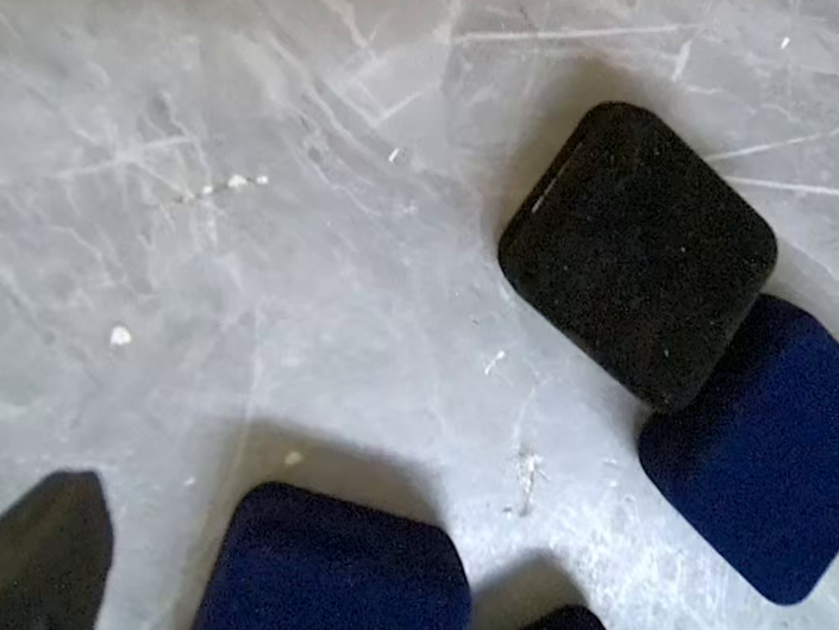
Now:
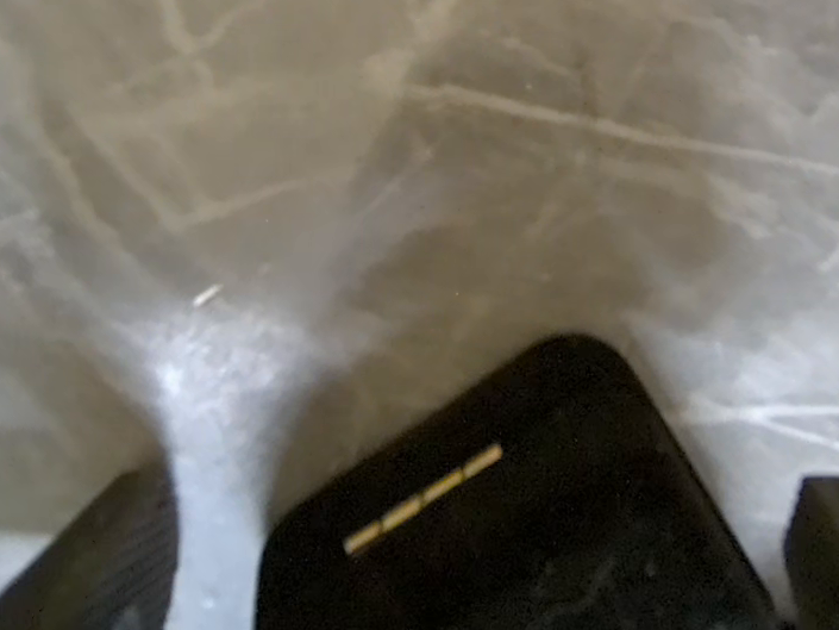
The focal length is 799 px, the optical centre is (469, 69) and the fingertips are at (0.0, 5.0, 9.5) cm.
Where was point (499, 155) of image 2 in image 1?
[500, 59]
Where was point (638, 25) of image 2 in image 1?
out of view
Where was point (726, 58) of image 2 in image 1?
out of view
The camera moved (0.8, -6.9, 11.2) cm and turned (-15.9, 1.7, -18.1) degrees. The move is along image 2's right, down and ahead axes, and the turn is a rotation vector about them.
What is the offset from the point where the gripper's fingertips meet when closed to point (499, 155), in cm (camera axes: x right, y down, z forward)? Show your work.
In image 1: (500, 59)
Lens distortion: small
With the camera's turn undone = (500, 59) rotated by (15.9, -1.7, 18.1) degrees = (515, -159)
Parallax in y = -159 - 155 = -314 px
Pixels from centre = -159 - 69 = -228 px
Depth = (focal length × move down - pixels from centre × move ahead) / parallax = (799 × (-6.9) - (-228) × 11.2) / (-314) = (-5513.1 - (-2553.6)) / (-314) = -2959.5 / (-314) = 9.4 cm
Right of the camera = (x - centre x) × depth / focal length = (499 - 469) × 9.4 / 799 = 0.4 cm
Down from the camera = (y - centre y) × depth / focal length = (155 - 69) × 9.4 / 799 = 1.0 cm
From the fingertips = (right, down, depth) - fingertips = (0.4, 1.0, 9.4) - (0.0, 5.0, 9.5) = (0.4, -4.0, -0.1) cm
Between the fingers? no
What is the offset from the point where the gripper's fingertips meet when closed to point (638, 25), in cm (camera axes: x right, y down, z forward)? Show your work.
In image 1: out of view, so can't triangulate
Estimated depth ≈ 9.5 cm
Right of the camera = (x - centre x) × depth / focal length = (638 - 469) × 9.5 / 799 = 2.0 cm
Down from the camera = (y - centre y) × depth / focal length = (25 - 69) × 9.5 / 799 = -0.5 cm
From the fingertips = (right, down, depth) - fingertips = (2.0, -0.5, 9.5) - (0.0, 5.0, 9.5) = (2.0, -5.5, 0.0) cm
Between the fingers? no
